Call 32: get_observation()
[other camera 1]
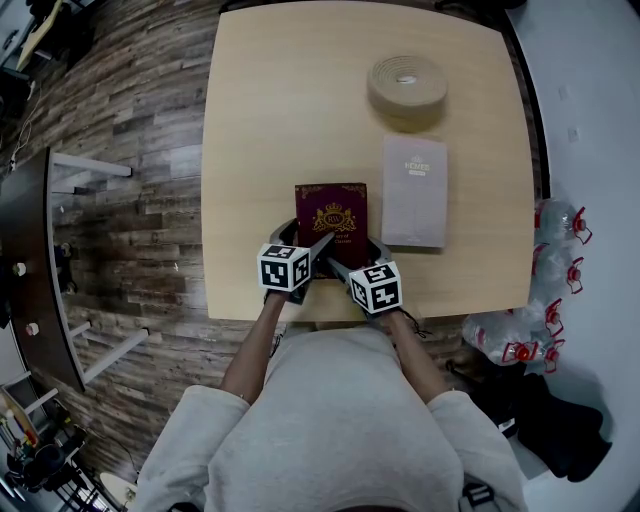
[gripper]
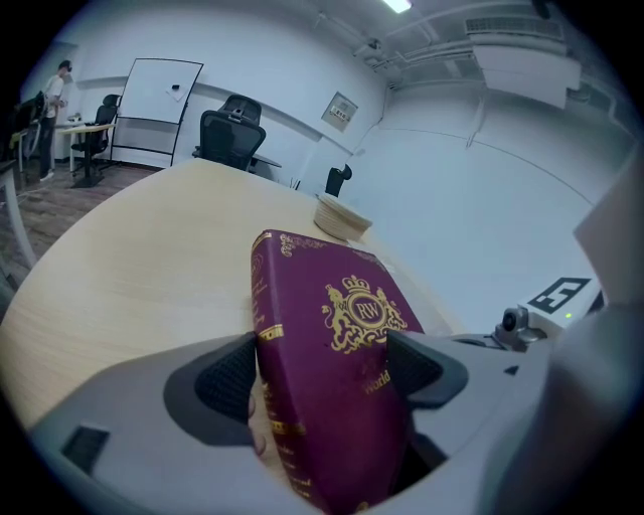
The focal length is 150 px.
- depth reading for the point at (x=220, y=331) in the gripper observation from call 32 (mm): 106
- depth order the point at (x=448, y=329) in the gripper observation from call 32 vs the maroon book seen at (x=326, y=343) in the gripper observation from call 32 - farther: point at (x=448, y=329) in the gripper observation from call 32
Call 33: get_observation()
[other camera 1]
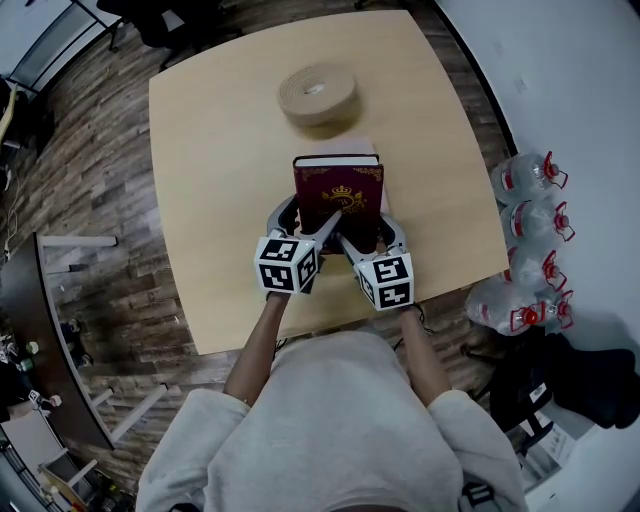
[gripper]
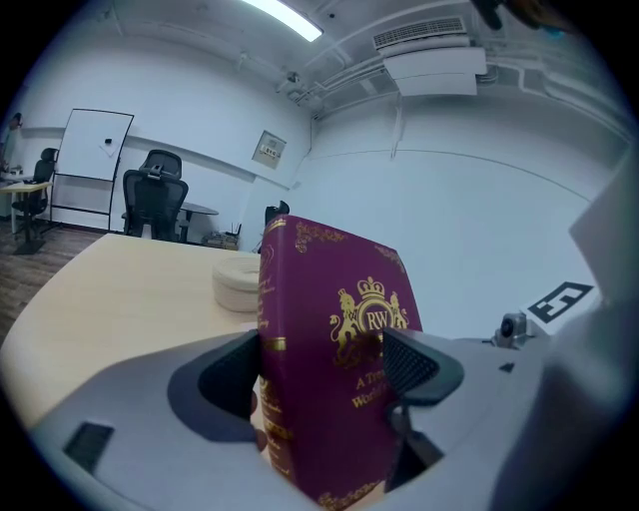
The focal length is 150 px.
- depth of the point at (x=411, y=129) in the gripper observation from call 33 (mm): 1216
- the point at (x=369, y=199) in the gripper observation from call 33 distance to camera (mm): 1549
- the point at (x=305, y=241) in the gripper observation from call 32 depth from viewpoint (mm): 125
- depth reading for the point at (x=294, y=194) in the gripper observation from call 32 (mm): 630
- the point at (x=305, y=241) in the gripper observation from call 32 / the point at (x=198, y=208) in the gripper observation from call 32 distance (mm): 236
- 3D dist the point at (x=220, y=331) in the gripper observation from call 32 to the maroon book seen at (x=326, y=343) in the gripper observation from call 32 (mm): 91
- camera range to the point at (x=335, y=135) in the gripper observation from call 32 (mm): 2095
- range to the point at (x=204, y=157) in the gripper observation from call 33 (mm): 1639
